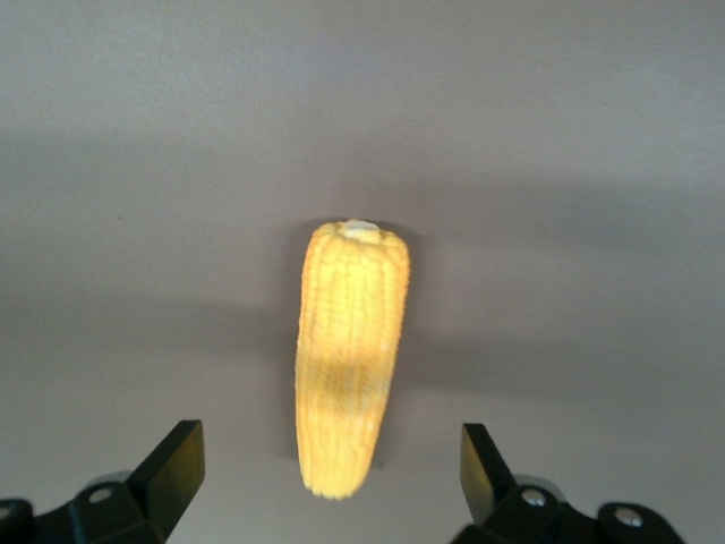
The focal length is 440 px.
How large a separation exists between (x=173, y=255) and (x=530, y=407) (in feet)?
0.724

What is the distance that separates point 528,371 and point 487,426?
0.043 meters

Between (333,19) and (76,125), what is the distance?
0.451ft

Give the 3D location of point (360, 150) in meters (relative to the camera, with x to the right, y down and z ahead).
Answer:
(-0.002, -0.061, 0.215)

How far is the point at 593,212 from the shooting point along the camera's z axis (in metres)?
0.220

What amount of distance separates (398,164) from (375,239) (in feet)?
0.147

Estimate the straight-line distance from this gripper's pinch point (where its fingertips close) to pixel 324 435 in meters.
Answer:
0.062

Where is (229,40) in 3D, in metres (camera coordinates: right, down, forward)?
(-0.063, -0.109, 0.202)

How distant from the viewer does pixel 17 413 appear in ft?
0.895

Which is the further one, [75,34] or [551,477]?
[551,477]

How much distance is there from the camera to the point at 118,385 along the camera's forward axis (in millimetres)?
264

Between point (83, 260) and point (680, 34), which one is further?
point (83, 260)

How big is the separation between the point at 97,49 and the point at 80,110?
0.031 meters

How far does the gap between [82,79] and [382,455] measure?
0.858 feet

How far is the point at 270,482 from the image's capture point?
282 millimetres

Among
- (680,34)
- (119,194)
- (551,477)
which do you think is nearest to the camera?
(680,34)

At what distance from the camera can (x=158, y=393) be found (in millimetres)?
264

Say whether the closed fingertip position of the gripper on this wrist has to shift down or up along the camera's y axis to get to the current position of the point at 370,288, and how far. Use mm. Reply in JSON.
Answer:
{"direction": "up", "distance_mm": 53}

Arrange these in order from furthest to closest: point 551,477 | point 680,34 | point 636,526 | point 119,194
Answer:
point 551,477
point 119,194
point 680,34
point 636,526

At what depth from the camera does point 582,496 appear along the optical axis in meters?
0.276

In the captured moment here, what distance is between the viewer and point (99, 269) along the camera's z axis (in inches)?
9.47

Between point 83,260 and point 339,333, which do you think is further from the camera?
point 83,260

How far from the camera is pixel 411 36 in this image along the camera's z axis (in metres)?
0.199

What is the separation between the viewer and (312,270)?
199mm

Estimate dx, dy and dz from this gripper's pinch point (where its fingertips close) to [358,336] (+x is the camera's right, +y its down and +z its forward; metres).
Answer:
(0.008, -0.031, 0.036)

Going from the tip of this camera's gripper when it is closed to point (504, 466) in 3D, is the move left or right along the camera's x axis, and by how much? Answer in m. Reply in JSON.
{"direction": "right", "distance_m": 0.049}

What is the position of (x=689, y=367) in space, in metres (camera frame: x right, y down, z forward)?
(0.183, 0.053, 0.245)
